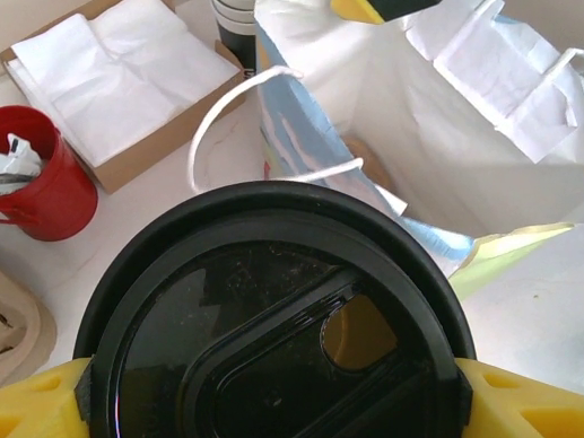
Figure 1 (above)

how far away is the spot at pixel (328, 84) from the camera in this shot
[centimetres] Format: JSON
{"result_cm": 41.1}

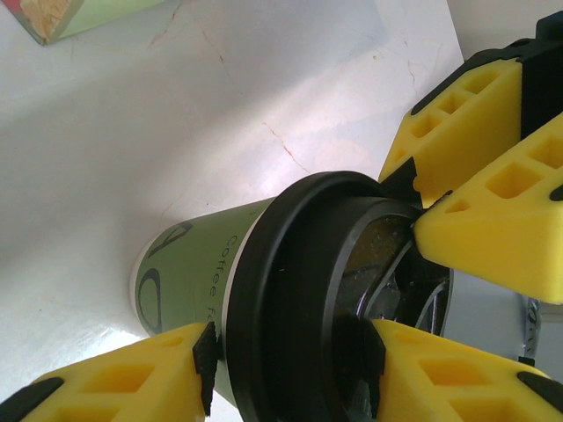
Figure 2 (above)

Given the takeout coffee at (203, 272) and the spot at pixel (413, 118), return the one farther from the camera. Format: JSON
{"result": "spot at pixel (413, 118)"}

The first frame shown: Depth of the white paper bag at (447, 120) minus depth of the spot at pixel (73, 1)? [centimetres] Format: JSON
{"result_cm": -19.9}

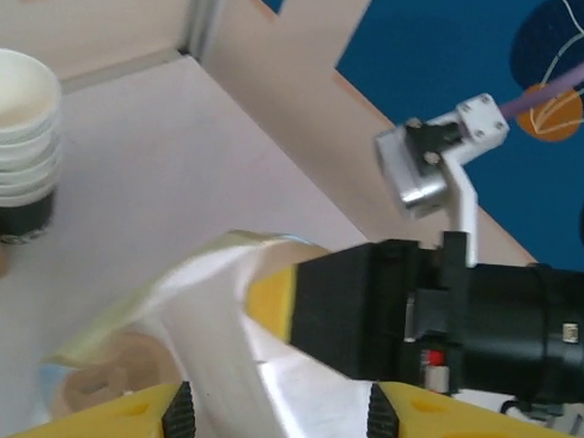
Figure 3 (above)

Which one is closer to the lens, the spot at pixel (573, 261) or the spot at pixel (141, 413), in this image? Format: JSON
{"result": "spot at pixel (141, 413)"}

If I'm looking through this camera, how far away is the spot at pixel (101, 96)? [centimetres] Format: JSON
{"result_cm": 62.4}

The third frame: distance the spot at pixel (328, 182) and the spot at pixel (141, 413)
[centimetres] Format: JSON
{"result_cm": 64.9}

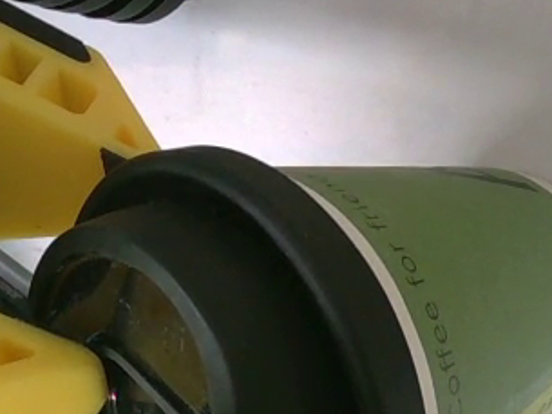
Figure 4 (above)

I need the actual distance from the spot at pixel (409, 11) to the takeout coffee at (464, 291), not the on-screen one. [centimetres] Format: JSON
{"result_cm": 11.8}

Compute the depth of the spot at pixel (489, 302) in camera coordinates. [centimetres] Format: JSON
{"result_cm": 11.7}

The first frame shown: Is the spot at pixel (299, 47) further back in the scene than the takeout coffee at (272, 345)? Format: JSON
{"result": true}

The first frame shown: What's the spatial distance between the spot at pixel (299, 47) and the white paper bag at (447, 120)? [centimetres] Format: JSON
{"result_cm": 13.0}

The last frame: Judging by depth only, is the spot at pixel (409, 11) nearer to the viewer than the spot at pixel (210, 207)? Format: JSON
{"result": false}

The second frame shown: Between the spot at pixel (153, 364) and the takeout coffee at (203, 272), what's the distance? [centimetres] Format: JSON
{"result_cm": 4.5}

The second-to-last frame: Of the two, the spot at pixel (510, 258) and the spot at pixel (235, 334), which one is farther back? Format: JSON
{"result": "spot at pixel (510, 258)"}

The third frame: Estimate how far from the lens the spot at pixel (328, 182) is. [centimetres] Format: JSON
{"result_cm": 71.4}

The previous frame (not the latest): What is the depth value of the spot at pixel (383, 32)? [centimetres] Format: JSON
{"result_cm": 56.0}

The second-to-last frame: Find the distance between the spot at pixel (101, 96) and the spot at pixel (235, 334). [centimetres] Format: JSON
{"result_cm": 50.1}

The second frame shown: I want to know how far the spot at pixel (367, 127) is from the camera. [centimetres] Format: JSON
{"result_cm": 32.2}

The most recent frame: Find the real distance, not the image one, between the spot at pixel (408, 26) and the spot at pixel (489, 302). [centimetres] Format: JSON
{"result_cm": 11.4}

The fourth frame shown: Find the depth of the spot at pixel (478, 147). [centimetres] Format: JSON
{"result_cm": 19.6}

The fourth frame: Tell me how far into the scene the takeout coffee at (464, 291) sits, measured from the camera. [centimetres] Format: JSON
{"result_cm": 11.2}

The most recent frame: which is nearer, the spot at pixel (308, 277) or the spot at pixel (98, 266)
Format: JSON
{"result": "spot at pixel (308, 277)"}

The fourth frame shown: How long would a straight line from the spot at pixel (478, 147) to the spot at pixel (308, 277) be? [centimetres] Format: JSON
{"result_cm": 11.7}

